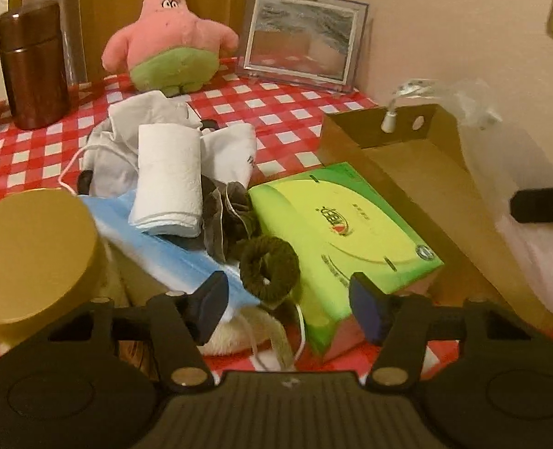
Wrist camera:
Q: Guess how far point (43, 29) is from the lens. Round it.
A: Approximately 36 centimetres.
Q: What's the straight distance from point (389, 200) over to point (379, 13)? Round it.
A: Approximately 40 centimetres.
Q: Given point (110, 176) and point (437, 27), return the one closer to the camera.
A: Point (110, 176).
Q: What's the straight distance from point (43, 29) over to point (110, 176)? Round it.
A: Approximately 31 centimetres.
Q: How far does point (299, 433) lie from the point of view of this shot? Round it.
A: Approximately 5 centimetres.
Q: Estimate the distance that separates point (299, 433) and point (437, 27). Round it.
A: Approximately 55 centimetres.
